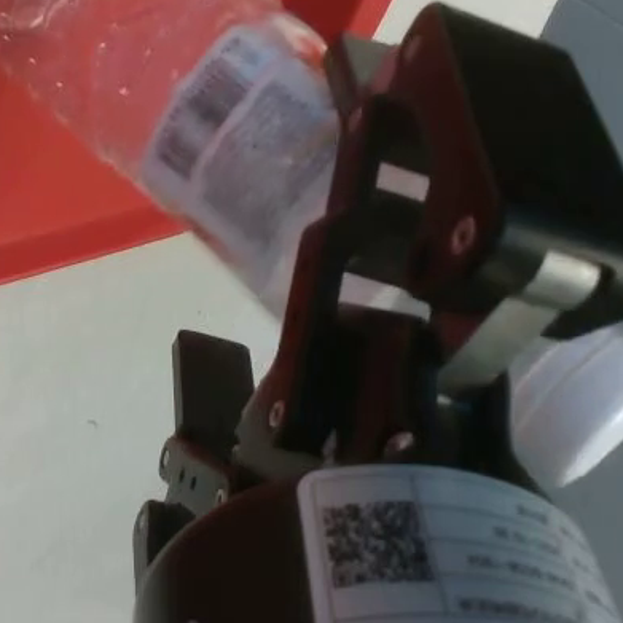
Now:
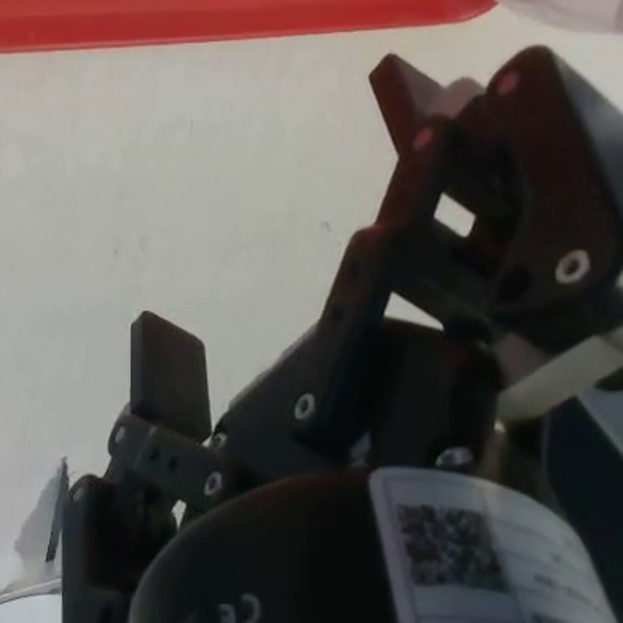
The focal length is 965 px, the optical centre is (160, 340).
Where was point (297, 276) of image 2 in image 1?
[62, 482]
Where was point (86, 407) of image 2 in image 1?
out of view
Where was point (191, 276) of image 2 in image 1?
out of view
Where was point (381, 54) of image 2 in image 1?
[128, 268]
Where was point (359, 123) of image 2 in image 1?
[112, 333]
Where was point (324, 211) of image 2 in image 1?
[84, 418]
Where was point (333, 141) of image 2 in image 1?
[87, 354]
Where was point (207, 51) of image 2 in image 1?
out of view
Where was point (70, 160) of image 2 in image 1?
out of view
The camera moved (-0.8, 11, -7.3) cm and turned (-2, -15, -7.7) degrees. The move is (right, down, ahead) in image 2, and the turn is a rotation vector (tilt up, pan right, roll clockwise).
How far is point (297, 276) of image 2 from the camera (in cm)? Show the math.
Same point in image 1: (62, 482)
Lens distortion: small
Without the rotation = (62, 482) rotated by (2, 15, 7.7) degrees = (299, 451)
Parallax in y = 451 - 276 = 175 px
Pixels from centre = 451 - 340 = 111 px
Depth = (focal length × move down - pixels from centre × move ahead) / parallax = (965 × 11 - 111 × (-7.3)) / 175 = (10615 - (-810.3)) / 175 = 11425.3 / 175 = 65.3 cm
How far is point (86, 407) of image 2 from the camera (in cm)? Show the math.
Same point in image 1: out of view, so can't triangulate
Depth by eye ≈ 67.9 cm
